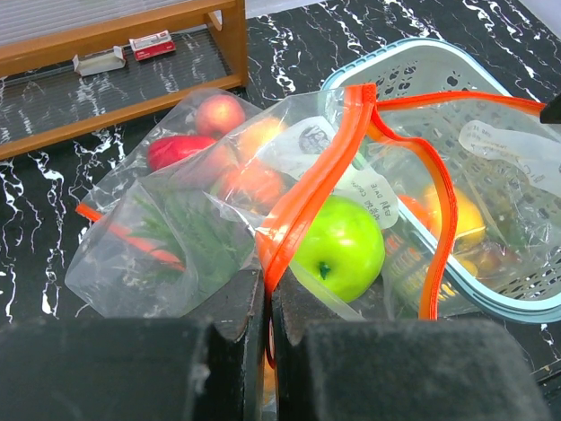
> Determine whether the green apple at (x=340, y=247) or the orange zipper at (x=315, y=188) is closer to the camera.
the orange zipper
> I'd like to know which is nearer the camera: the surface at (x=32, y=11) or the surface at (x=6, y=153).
the surface at (x=32, y=11)
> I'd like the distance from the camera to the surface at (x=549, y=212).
37.6cm
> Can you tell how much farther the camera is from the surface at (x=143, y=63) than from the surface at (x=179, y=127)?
11.5cm
